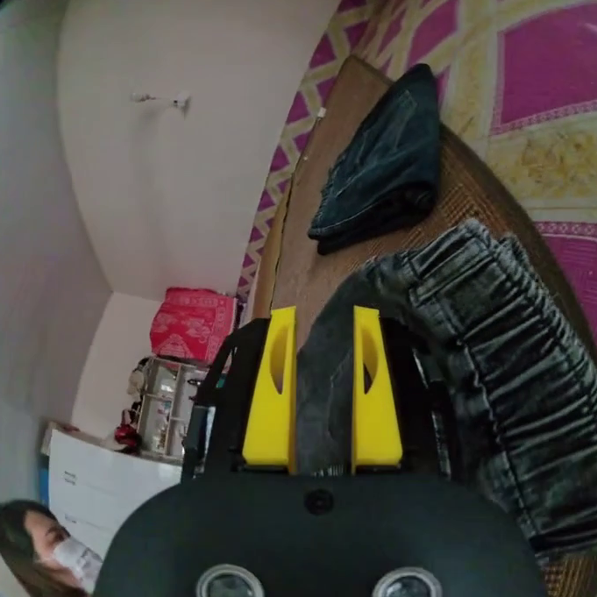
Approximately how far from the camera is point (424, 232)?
0.794 feet

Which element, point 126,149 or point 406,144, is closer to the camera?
point 406,144

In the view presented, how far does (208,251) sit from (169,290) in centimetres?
119.2

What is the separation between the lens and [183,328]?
3245mm

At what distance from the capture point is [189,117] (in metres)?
1.551

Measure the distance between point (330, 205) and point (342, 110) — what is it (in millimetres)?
665

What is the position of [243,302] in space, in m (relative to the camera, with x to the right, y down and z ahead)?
(-0.812, 0.059, 3.617)

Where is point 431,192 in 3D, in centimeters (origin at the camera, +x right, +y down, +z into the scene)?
(13.5, -11.2, 22.1)

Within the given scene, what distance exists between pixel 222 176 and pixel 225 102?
2.185ft

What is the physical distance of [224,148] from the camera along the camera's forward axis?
5.842 ft

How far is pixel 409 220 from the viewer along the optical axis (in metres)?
0.261

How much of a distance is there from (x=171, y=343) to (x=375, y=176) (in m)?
3.471

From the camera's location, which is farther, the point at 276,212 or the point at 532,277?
the point at 276,212

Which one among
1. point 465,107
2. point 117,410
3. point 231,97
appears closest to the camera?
point 465,107

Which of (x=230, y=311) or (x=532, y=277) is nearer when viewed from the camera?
(x=532, y=277)

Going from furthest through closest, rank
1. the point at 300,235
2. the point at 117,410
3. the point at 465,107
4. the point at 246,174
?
the point at 117,410 → the point at 246,174 → the point at 300,235 → the point at 465,107

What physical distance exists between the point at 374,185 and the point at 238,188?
2089 millimetres

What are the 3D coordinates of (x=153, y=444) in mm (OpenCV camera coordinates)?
(-2032, 1938, 2749)

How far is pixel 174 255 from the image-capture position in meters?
2.948

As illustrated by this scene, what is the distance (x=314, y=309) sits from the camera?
55.2cm

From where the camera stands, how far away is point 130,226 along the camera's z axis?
2.555 m

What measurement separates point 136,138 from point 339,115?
1894mm

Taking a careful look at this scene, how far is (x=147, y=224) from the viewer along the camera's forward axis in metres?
2.528
